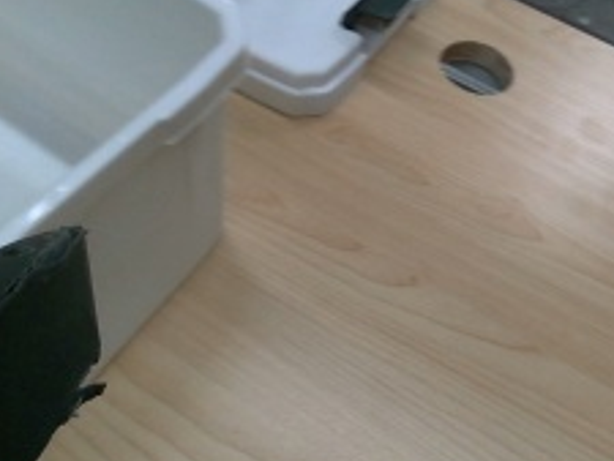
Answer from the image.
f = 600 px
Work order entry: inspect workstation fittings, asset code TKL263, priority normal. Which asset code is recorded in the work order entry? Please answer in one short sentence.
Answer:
The recorded asset code is TKL263.
Along the viewing direction, how far away is the bin wall seen at (170, 178)?
Answer:
20.3 centimetres.
how far point (271, 339) from the bin wall seen at (170, 178)
Answer:
9.9 centimetres.
Is point (105, 50) more in the foreground than point (544, 298)? Answer yes or no.
Answer:
Yes.
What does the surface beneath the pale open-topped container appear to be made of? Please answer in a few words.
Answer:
Wood or wood-effect laminate
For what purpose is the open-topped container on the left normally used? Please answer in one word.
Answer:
Storage
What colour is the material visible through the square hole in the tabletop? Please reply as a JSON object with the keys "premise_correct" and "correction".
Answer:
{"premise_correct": false, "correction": "The hole in the tabletop is round, not square."}
